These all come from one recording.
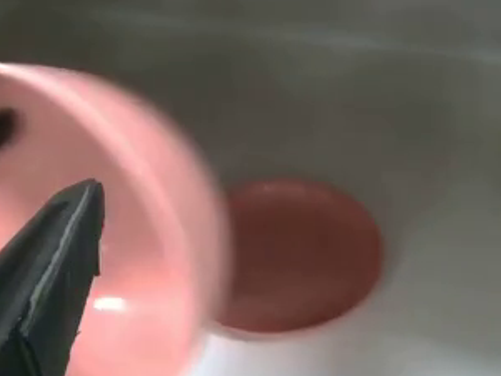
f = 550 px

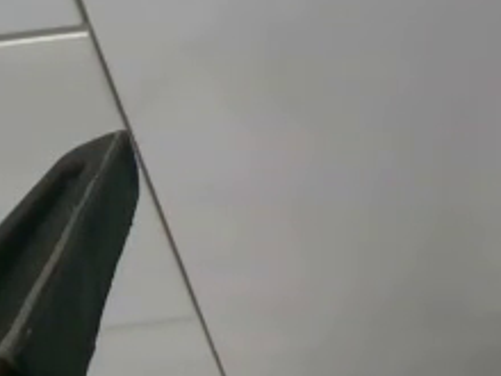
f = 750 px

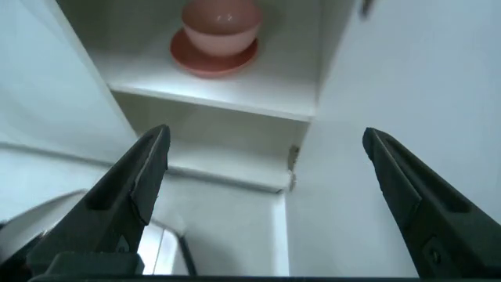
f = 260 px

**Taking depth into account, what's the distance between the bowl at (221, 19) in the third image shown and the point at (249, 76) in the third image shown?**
0.133m.

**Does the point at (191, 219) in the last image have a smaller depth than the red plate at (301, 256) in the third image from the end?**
Nope.

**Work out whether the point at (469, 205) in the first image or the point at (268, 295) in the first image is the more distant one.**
The point at (469, 205) in the first image.

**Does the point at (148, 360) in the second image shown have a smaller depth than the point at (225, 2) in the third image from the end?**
Yep.

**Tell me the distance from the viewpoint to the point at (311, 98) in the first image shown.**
0.647m.

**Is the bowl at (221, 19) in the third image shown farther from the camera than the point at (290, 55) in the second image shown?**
Yep.

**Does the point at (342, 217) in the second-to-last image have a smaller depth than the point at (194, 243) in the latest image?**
Yep.

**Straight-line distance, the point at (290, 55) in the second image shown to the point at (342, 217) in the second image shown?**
0.114m.

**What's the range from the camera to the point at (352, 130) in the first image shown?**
0.596m.

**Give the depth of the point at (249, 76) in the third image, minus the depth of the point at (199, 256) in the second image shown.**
0.080m.

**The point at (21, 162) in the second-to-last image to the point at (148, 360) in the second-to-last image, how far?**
0.199m.

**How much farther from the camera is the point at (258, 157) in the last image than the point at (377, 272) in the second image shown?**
0.276m.

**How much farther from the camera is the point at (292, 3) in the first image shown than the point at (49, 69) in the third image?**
0.280m.

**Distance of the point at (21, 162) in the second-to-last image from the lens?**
0.338m.

